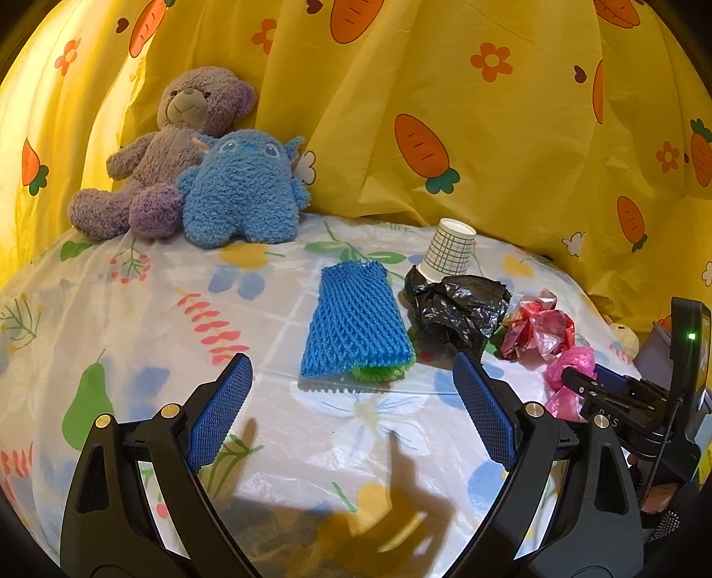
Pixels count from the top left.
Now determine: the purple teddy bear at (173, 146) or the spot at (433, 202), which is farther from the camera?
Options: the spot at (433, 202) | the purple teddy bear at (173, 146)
the spot at (433, 202)
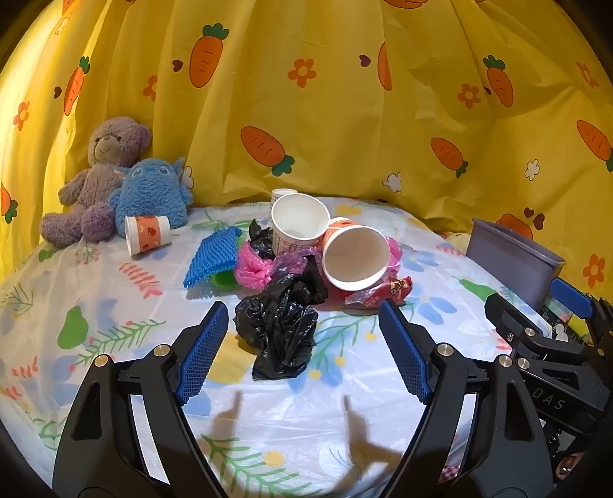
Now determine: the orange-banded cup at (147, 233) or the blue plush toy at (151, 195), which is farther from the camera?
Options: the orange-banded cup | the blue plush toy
the blue plush toy
